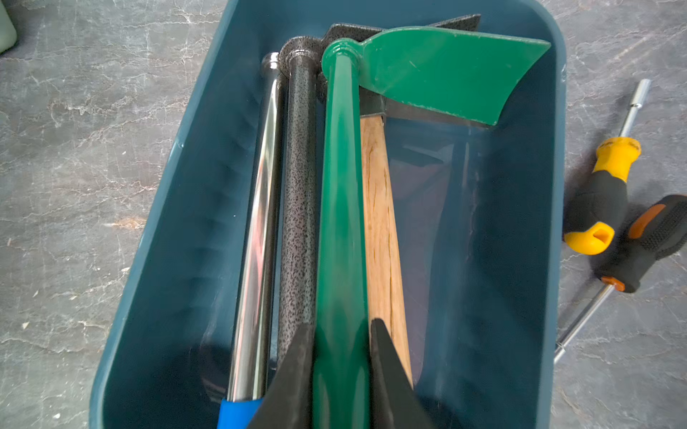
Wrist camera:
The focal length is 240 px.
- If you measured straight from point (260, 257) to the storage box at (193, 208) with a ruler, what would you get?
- 66mm
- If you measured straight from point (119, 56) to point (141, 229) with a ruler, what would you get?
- 180mm
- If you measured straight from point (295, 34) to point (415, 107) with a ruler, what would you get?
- 140mm
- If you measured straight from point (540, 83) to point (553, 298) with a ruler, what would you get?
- 145mm
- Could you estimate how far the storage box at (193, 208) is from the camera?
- 176mm
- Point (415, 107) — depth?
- 207mm
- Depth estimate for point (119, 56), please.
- 255mm
